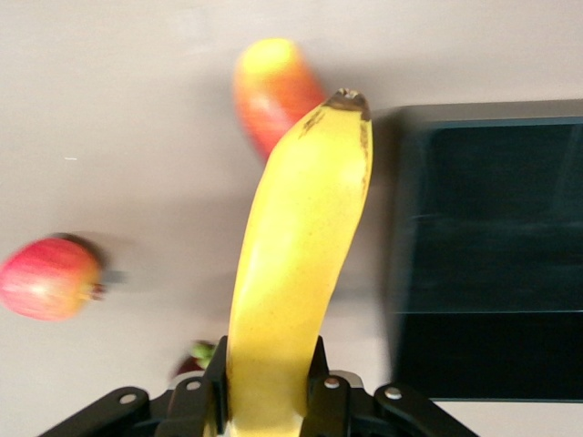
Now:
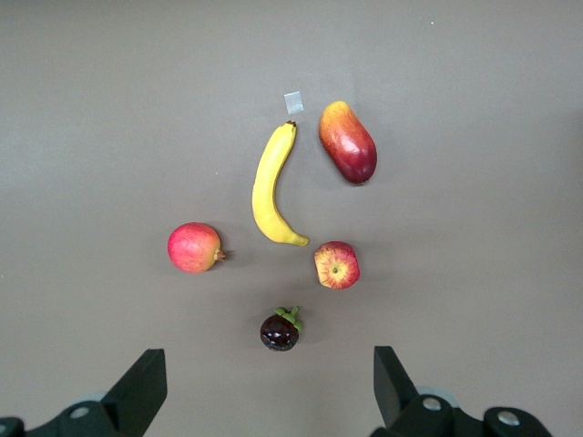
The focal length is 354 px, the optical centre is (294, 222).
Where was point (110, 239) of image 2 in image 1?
out of view
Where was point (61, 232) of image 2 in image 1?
out of view
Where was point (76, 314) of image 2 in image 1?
out of view
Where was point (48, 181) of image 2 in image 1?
out of view
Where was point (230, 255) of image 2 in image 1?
[120, 276]
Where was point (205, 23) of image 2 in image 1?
out of view
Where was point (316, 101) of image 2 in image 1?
[232, 29]
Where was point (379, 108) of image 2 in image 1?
[356, 49]
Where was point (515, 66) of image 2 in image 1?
out of view
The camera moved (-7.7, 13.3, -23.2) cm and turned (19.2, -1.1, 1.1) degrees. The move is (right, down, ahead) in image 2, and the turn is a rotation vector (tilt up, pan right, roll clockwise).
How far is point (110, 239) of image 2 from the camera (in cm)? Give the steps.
In image 1: out of view, so can't triangulate
Depth by eye ≈ 58.7 cm
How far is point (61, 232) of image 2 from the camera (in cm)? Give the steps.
In image 1: out of view, so can't triangulate
Depth by eye ≈ 59.0 cm
